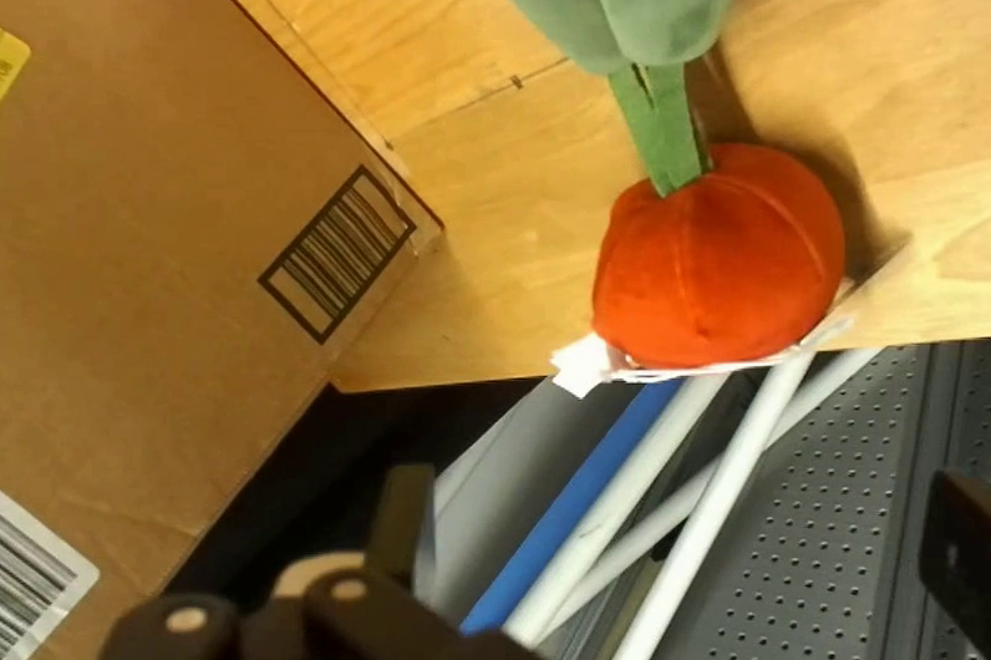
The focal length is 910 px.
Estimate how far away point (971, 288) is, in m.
0.304
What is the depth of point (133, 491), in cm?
33.6
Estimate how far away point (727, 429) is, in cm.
106.6
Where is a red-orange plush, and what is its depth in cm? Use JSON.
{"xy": [718, 258], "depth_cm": 28.1}
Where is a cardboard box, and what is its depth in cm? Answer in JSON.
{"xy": [84, 268], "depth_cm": 33.3}
